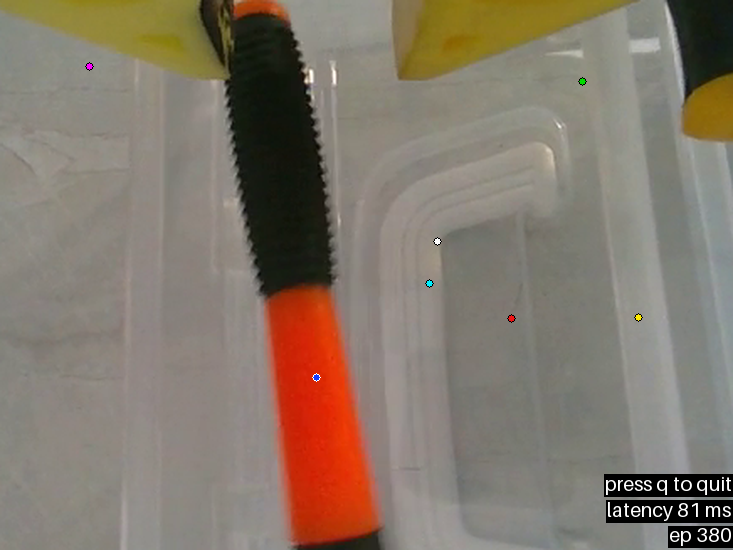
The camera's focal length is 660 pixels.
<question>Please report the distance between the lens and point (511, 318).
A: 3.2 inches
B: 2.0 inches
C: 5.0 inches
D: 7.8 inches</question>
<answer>D</answer>
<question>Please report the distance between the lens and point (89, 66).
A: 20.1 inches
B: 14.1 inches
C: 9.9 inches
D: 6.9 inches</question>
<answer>C</answer>
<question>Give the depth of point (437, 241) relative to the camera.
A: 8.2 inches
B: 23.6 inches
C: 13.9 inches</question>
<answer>A</answer>
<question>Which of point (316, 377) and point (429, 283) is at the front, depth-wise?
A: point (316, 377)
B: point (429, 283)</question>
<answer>A</answer>
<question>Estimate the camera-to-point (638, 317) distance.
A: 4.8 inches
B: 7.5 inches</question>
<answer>B</answer>
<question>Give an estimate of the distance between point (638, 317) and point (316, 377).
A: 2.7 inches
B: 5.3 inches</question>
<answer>B</answer>
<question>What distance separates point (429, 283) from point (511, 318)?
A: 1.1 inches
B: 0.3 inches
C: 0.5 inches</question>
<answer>A</answer>
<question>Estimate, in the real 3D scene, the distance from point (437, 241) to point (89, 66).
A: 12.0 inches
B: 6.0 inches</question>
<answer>B</answer>
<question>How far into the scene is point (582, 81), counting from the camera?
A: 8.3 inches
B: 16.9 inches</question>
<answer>A</answer>
